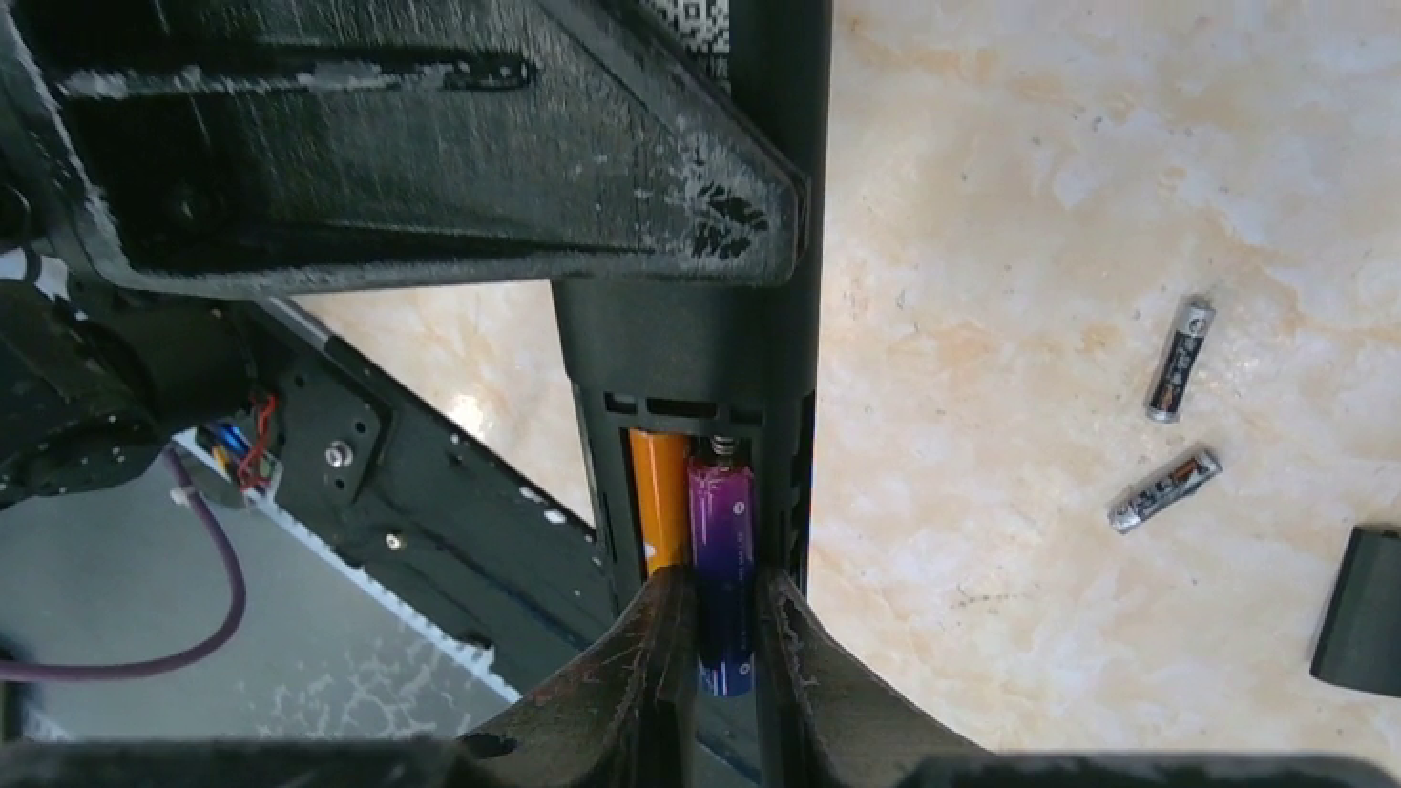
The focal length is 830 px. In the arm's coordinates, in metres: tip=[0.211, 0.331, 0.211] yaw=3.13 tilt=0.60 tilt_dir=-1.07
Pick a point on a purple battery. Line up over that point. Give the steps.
Purple battery: pixel (718, 477)
Spot straight below the gripper: (888, 350)
Offset right in the image ≈ 0.004 m
Offset up in the image ≈ 0.024 m (measured parallel to the ground, though from here the point appears below the landing spot)
Image right, in the arm's axes = (cos(yaw), sin(yaw)) = (cos(3.13), sin(3.13)) = (-1.000, 0.012)
Image up, in the arm's axes = (-sin(yaw), cos(yaw)) = (-0.012, -1.000)
Move = offset right · image right + offset up · image up = 0.004 · (-1.000, 0.012) + 0.024 · (-0.012, -1.000) = (-0.004, -0.024) m
New position = tip + move = (0.211, 0.331) + (-0.004, -0.024) = (0.207, 0.307) m
Length of the move = √((-0.004)² + (-0.024)²) = 0.024 m
Lined up before the move (within 0.02 m)? 0.024 ≥ 0.02, so no
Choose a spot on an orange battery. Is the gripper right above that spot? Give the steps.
Orange battery: pixel (657, 447)
Spot straight below the gripper: (888, 350)
Offset right in the image ≈ -0.007 m
Offset up in the image ≈ 0.027 m (measured parallel to the ground, though from here the point appears below the landing spot)
Image right, in the arm's axes = (cos(yaw), sin(yaw)) = (cos(3.13), sin(3.13)) = (-1.000, 0.012)
Image up, in the arm's axes = (-sin(yaw), cos(yaw)) = (-0.012, -1.000)
Move = offset right · image right + offset up · image up = -0.007 · (-1.000, 0.012) + 0.027 · (-0.012, -1.000) = (0.007, -0.027) m
New position = tip + move = (0.211, 0.331) + (0.007, -0.027) = (0.218, 0.304) m
Length of the move = √(0.007² + (-0.027)²) = 0.028 m
Lined up (within 0.02 m)? 0.028 ≥ 0.02, so no
